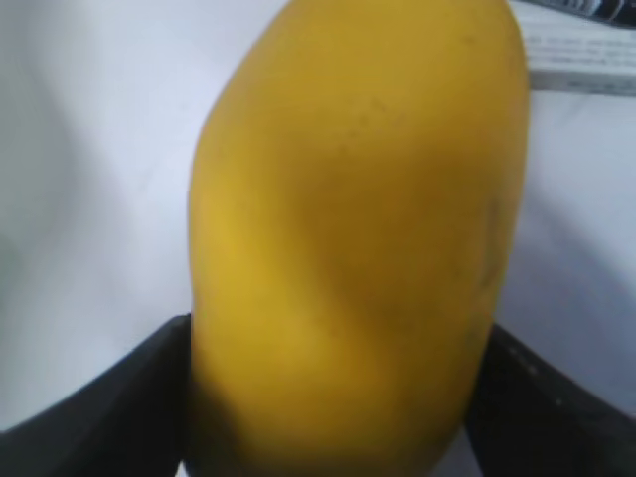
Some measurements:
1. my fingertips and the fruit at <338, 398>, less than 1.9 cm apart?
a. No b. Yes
a
